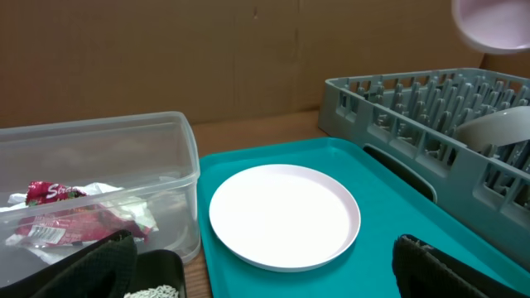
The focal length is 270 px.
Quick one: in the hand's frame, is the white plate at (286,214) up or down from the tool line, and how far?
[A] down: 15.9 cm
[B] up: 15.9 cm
[A]
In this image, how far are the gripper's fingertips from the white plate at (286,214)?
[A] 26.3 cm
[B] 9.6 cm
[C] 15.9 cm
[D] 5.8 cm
[A]
